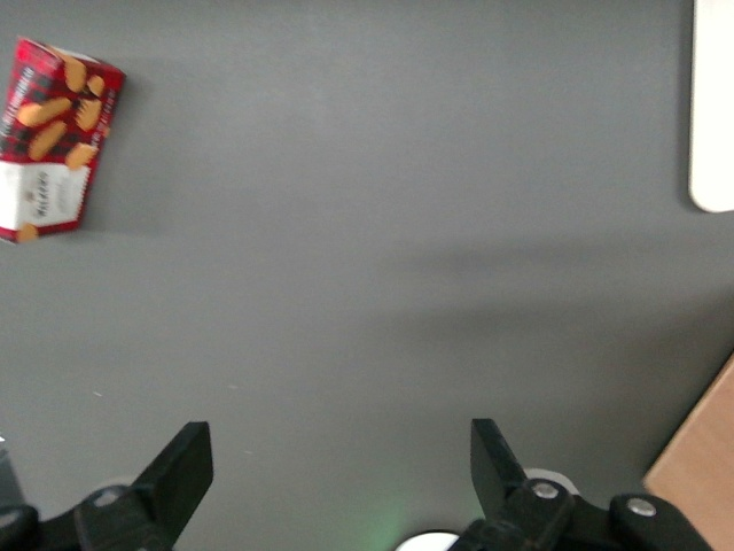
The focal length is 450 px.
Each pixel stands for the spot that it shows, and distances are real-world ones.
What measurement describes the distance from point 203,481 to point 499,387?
20.78 inches

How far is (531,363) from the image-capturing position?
59.5 cm

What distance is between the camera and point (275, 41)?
1.643 feet

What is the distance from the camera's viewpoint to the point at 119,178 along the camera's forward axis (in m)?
0.556

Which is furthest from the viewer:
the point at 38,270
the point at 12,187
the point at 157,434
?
the point at 157,434

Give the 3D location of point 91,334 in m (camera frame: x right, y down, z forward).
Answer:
(-0.394, 0.075, 0.624)

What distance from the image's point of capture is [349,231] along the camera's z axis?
55.9 cm

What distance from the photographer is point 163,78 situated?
1.702 ft

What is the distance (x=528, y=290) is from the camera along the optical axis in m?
0.567

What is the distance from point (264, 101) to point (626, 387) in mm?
594

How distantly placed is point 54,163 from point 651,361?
0.773 m

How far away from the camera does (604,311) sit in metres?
0.568

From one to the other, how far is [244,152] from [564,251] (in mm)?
411

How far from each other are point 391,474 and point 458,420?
0.441ft

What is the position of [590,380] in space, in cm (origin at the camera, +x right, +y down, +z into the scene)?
(29.7, 13.3, 59.7)

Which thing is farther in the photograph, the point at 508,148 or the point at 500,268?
the point at 500,268

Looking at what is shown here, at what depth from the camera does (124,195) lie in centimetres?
56.3

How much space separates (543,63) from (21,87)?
0.538 metres

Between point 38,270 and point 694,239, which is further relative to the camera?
point 38,270

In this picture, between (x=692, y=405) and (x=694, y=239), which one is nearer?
(x=694, y=239)

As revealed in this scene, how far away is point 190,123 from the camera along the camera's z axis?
53.2 centimetres

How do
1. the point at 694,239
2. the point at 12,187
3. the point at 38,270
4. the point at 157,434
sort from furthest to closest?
the point at 157,434 > the point at 38,270 > the point at 694,239 > the point at 12,187

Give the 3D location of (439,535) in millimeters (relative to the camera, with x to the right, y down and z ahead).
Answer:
(108, 394, 687)
